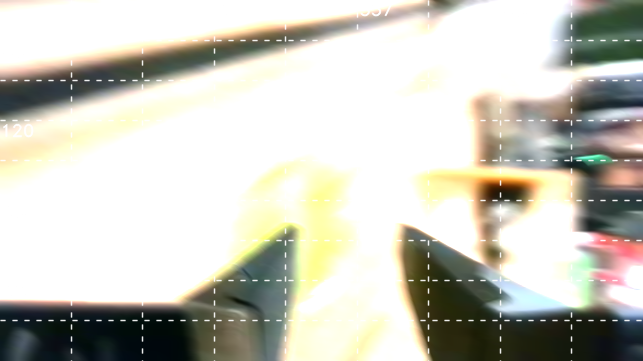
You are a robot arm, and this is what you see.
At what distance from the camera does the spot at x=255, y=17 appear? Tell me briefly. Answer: About 9 inches from the camera.
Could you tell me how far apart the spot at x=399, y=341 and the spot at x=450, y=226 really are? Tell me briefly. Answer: Looks like 9 inches.
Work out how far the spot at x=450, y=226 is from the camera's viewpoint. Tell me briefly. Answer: Roughly 23 inches from the viewpoint.
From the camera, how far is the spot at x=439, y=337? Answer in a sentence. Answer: Its depth is about 3 inches.
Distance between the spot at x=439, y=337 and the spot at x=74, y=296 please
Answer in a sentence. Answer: They're about 8 inches apart.
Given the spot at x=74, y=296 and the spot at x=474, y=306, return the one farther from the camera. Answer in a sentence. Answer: The spot at x=74, y=296 is further.
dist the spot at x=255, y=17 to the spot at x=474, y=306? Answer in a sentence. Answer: It comes to 9 inches.
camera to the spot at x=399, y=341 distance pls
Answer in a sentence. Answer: It's about 18 inches away.
